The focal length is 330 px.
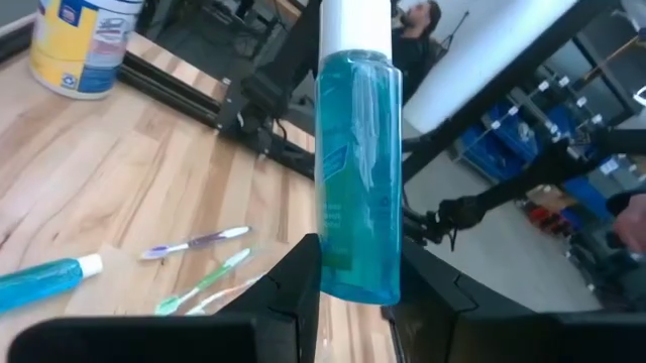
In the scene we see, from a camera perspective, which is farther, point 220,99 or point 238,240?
point 220,99

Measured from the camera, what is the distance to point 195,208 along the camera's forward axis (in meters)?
0.51

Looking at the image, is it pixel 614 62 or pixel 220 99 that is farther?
pixel 614 62

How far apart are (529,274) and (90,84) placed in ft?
15.06

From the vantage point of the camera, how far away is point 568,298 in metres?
4.24

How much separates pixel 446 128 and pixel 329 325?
463 mm

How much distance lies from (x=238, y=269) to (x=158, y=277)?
0.375 feet

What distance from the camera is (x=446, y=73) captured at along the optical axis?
4564mm

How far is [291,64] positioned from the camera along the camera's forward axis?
1.886ft

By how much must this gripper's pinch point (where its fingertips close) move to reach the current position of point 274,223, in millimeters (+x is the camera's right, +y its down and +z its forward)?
(-104, 52, 493)

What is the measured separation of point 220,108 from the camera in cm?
69.0

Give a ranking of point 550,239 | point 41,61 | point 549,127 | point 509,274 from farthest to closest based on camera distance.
1. point 550,239
2. point 549,127
3. point 509,274
4. point 41,61

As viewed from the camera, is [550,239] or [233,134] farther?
[550,239]

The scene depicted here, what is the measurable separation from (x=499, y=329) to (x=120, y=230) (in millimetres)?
473

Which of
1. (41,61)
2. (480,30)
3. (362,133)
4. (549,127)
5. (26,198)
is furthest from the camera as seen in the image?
(549,127)

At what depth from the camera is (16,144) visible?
40.6 cm

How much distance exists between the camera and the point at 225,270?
0.48m

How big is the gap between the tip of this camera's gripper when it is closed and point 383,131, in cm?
3.9

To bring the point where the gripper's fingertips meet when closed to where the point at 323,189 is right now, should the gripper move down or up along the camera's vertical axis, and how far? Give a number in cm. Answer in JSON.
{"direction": "up", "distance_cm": 1.8}

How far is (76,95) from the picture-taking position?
1.619 feet

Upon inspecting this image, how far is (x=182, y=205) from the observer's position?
0.50 metres

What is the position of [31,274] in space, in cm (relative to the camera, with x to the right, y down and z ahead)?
(-28.6, 8.8, 31.5)

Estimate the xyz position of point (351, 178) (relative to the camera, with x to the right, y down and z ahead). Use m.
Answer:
(0.007, -0.002, 0.092)

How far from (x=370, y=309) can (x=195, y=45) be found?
7.444ft

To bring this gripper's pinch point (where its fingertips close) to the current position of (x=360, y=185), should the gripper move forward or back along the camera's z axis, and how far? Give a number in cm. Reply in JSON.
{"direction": "back", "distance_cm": 1.8}

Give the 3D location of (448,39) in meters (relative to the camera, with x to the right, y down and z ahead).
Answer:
(1.707, -2.003, 4.490)

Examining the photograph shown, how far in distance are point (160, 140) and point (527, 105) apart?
204.43 inches
